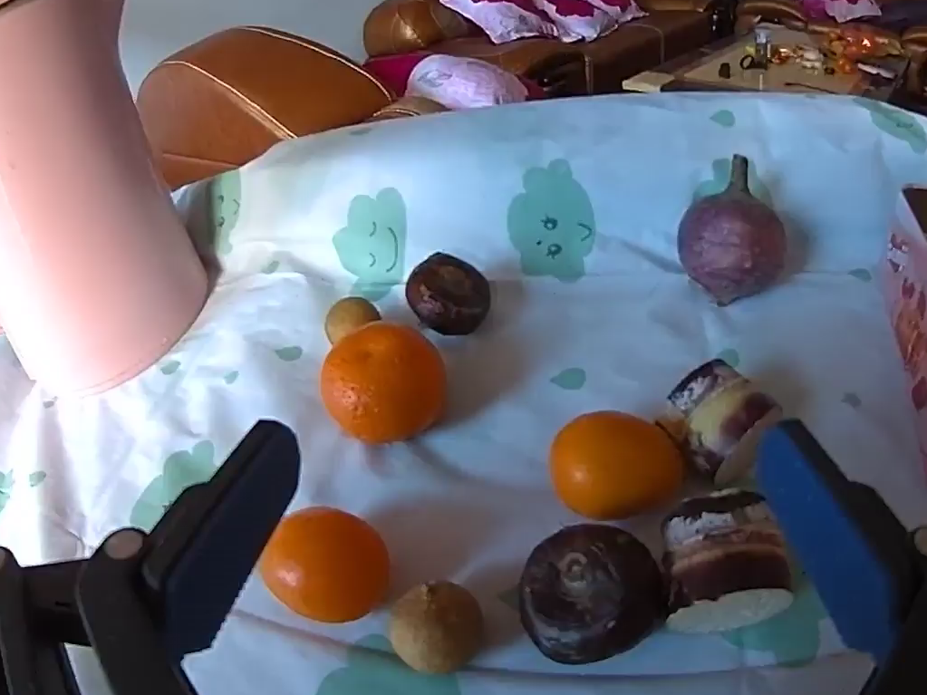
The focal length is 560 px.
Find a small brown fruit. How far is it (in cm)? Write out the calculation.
Position in the image: (449, 295)
Edge pixels: (412, 272), (484, 319)
Size in the image = sqrt((484 - 412)^2 + (319 - 272)^2) = 86 px
True size: about 3.7 cm
Depth = focal length * true size / size in the image = 560 * 3.7 / 86 = 24.1 cm
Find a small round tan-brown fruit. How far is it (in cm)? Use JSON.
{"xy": [434, 631], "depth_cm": 11.7}
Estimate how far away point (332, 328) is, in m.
0.234
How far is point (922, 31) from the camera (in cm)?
238.3
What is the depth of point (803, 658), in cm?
10.9
